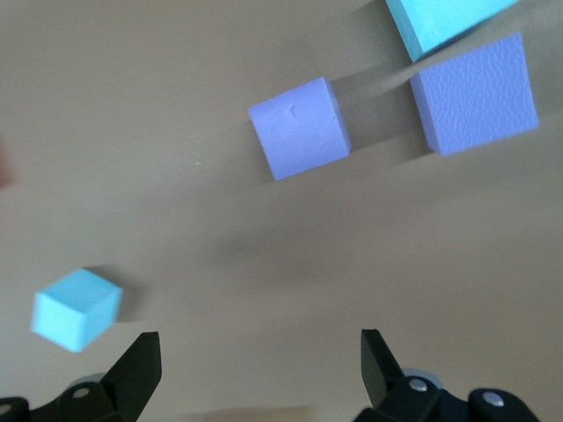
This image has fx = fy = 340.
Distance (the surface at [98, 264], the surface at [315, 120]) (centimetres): 33
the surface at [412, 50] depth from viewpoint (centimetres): 25
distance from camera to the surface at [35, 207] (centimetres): 42
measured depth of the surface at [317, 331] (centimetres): 37
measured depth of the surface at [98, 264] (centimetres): 42
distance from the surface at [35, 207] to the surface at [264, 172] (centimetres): 30
